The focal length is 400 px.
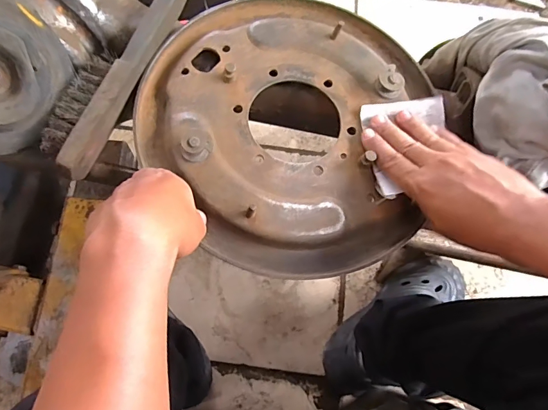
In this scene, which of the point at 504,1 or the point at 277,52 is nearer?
the point at 277,52

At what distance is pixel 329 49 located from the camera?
0.43 m

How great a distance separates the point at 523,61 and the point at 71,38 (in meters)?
0.43

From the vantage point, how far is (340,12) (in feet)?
1.52

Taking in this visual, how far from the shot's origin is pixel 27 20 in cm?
33.8

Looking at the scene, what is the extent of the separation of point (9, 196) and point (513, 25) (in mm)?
646

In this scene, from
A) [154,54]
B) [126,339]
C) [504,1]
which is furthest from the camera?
[504,1]

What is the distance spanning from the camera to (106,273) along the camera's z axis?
0.21 m

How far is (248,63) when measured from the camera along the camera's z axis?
1.351 feet

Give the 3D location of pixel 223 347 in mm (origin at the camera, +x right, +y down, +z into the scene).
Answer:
(-87, 239, 666)

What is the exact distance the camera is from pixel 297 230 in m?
0.36

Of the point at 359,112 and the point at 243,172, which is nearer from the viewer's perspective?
the point at 243,172

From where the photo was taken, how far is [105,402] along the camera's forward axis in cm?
18.7

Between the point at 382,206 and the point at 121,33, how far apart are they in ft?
1.02

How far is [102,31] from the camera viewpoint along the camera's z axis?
0.39 metres

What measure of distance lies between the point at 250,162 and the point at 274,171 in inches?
0.97

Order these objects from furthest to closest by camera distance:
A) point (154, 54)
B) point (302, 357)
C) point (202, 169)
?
1. point (302, 357)
2. point (154, 54)
3. point (202, 169)

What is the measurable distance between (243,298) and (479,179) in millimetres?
461

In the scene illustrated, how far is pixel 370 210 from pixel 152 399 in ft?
0.84

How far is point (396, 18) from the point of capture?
2.931ft

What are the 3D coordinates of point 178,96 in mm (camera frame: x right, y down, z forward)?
(-94, -106, 390)

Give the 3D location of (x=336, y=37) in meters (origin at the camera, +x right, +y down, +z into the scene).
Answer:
(0.064, -0.176, 0.435)
